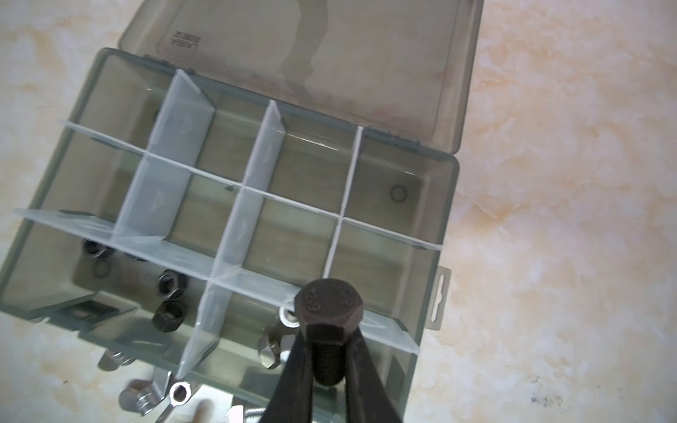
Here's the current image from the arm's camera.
What is the depth value of the spot at pixel <580, 164>? Use millimetres. A rough figure will do. Number only.
234
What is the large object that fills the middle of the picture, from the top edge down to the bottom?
A clear plastic compartment box
From where the camera sits, does the black bolt @ <329, 306> lie nearer than the point @ <269, 347>?
yes
What's the camera depth reading for the spot at pixel <540, 163>? Use millimetres. A rough figure will do. Number only.
233
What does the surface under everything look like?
It is pale cream with a mottled, marble-like pattern in light orange and tan.
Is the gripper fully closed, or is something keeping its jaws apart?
It is not fully closed, because its jaws are held apart by a dark bolt between them.
